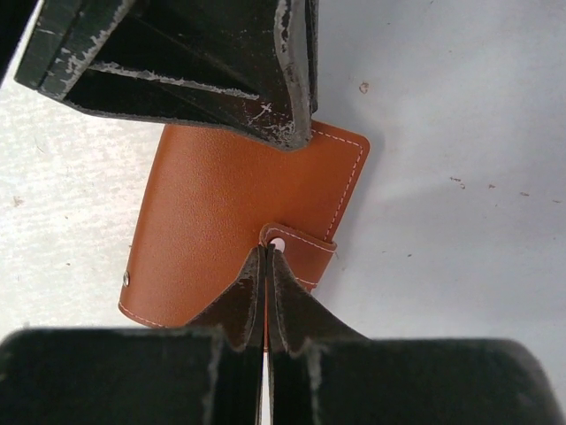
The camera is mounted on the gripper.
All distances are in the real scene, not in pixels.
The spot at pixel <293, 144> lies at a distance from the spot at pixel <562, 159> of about 120 millimeters.
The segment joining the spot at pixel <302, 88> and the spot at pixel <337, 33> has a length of 61 millimeters.
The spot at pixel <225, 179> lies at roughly 148 millimeters from the camera.
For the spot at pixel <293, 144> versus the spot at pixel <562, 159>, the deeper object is the spot at pixel <562, 159>.
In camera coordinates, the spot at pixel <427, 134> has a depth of 161 millimeters.
